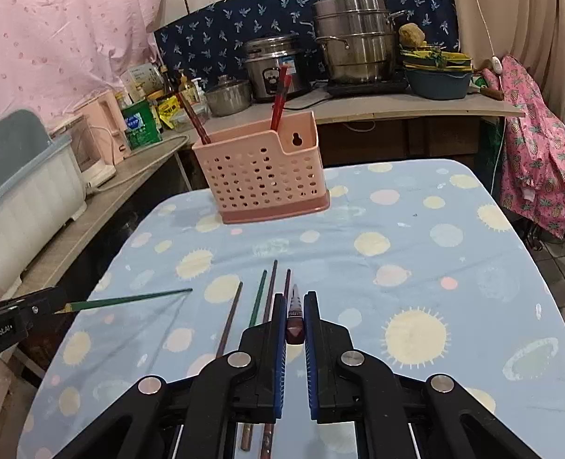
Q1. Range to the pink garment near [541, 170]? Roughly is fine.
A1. Approx. 64cm.

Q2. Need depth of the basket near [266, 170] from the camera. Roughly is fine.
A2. Approx. 42cm.

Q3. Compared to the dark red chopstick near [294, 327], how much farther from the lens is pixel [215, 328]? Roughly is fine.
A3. Approx. 21cm.

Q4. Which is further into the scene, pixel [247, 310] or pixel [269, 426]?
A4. Pixel [247, 310].

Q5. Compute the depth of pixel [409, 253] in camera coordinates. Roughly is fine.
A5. Approx. 33cm.

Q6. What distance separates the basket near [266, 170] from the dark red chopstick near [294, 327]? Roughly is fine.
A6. Approx. 34cm.

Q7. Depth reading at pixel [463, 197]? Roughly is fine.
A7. Approx. 39cm.

